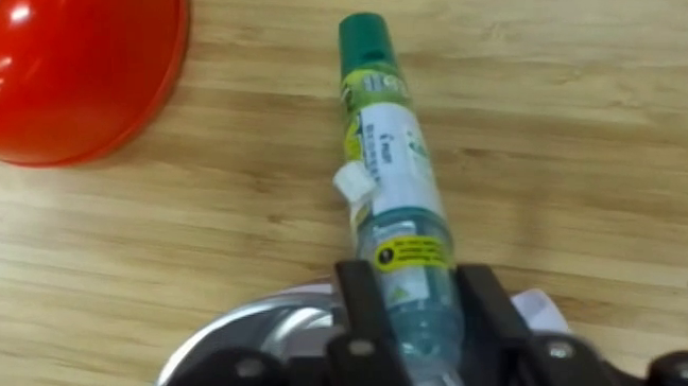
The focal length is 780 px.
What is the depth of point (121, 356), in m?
0.302
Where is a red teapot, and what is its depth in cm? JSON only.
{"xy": [3, 29], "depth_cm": 22.5}
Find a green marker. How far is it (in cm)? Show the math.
Location: (403, 243)
Edge pixels: (350, 198), (435, 185)
Size in the image = sqrt((435 - 350)^2 + (198 - 185)^2) = 86 px
Physical size ≈ 2.0 cm
Distance = focal length * physical size / size in the image = 780 * 2.0 / 86 = 18.1 cm
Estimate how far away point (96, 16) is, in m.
0.240
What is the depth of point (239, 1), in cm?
29.2
